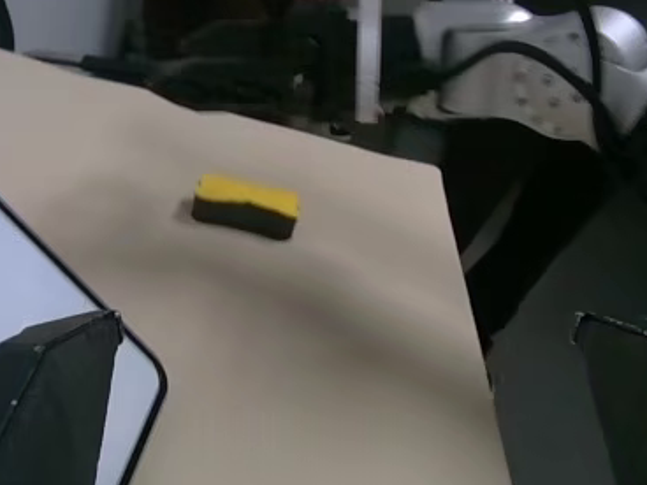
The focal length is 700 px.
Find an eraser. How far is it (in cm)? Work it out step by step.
Position in the image: (245, 202)
Edge pixels: (193, 193), (298, 219)
Apparent span = sqrt((298 - 193)^2 + (219 - 193)^2) = 108 px
Physical span ≈ 6.9 cm
Depth = focal length * physical span / apparent span = 700 * 6.9 / 108 = 44.7 cm
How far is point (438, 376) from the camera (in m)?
0.36
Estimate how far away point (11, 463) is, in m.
0.07
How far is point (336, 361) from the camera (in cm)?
35.3
